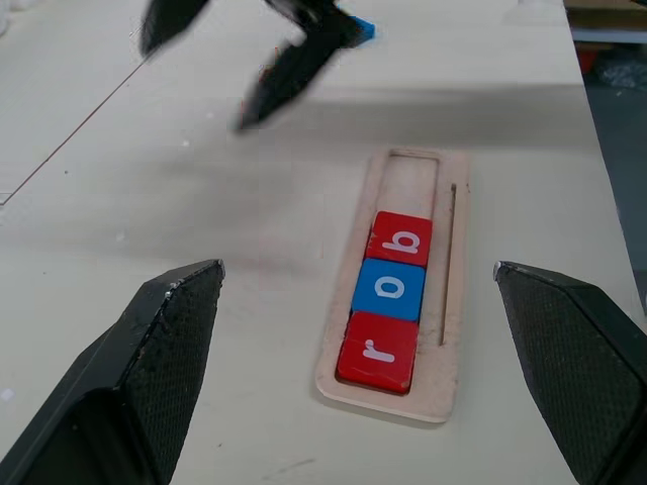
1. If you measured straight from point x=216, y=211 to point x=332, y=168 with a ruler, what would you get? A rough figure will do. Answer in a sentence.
I'd say 8 cm.
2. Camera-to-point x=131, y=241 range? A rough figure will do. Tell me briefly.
Looks like 23 cm.
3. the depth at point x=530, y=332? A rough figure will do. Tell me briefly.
About 9 cm.
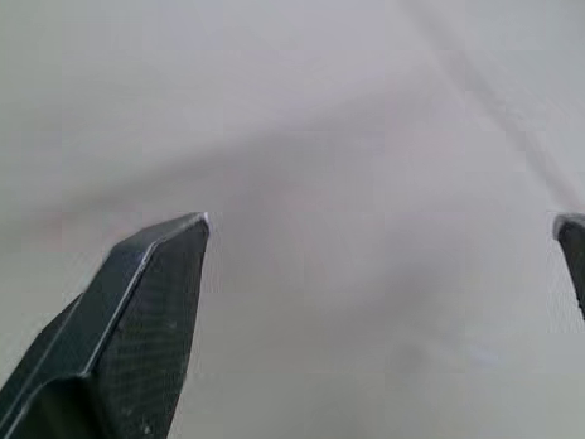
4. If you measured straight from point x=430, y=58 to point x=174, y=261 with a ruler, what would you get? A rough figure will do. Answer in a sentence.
I'd say 18 cm.
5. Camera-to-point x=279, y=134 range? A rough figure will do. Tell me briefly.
Looks like 18 cm.
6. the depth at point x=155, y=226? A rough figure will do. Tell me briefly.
About 9 cm.
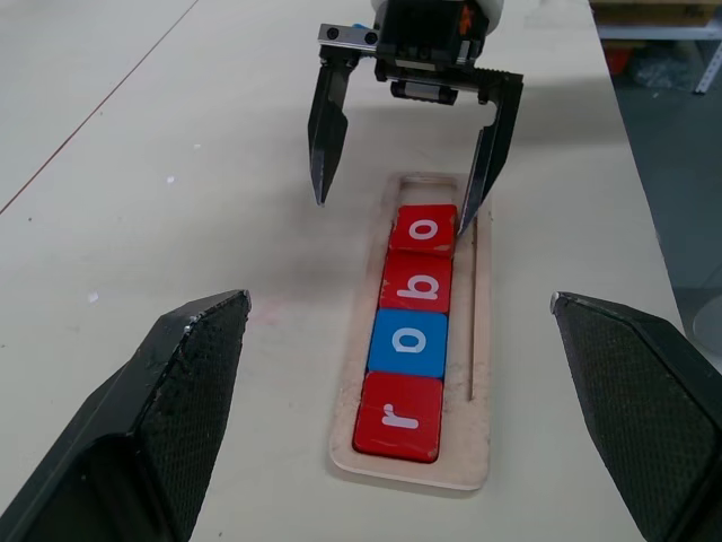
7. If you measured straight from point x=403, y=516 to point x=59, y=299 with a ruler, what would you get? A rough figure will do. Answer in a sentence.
I'd say 20 cm.
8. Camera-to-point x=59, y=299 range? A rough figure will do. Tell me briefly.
Looks like 22 cm.
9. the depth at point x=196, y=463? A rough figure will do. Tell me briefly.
About 7 cm.
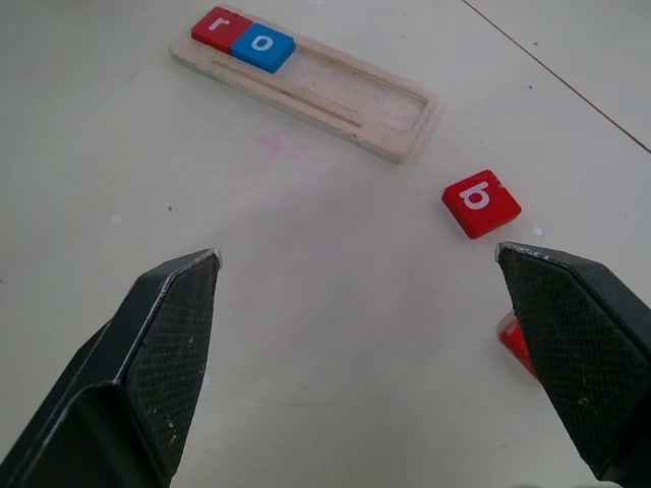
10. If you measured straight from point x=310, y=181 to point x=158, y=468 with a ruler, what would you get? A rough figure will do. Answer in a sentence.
I'd say 17 cm.
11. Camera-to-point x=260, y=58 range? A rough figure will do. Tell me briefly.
Looks like 25 cm.
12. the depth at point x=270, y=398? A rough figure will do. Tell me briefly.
About 16 cm.
